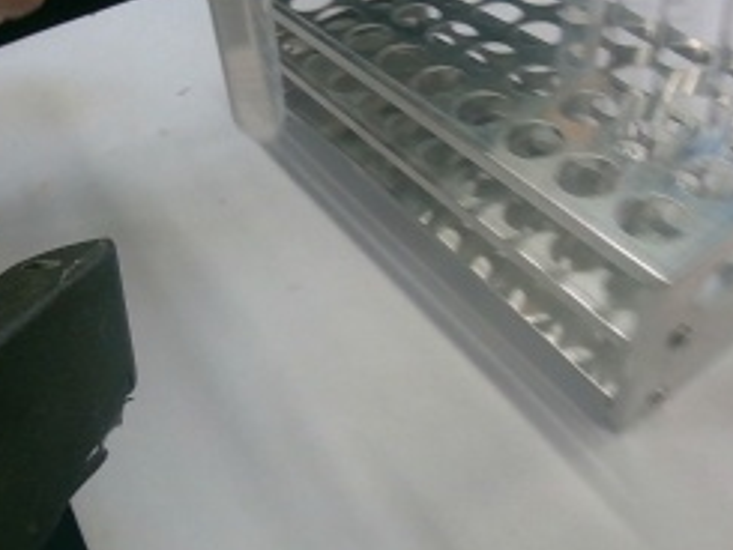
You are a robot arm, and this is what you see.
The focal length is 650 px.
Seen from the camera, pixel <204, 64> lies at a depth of 403 mm.
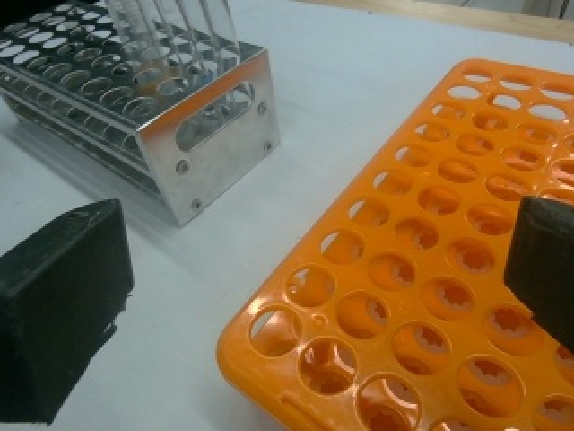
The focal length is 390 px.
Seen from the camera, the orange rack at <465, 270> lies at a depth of 148 mm.
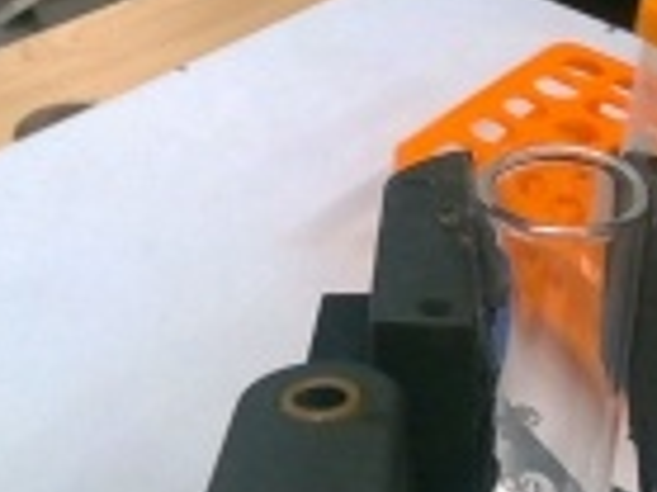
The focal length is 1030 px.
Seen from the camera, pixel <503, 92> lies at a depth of 388 mm.
